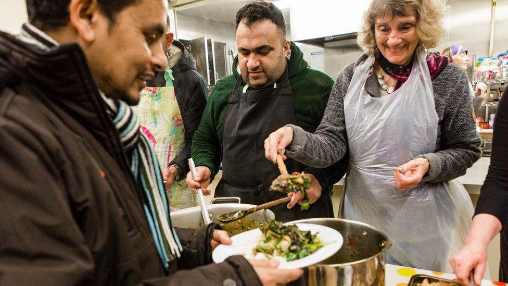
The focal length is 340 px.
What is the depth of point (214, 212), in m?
1.22
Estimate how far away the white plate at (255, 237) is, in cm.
84.7
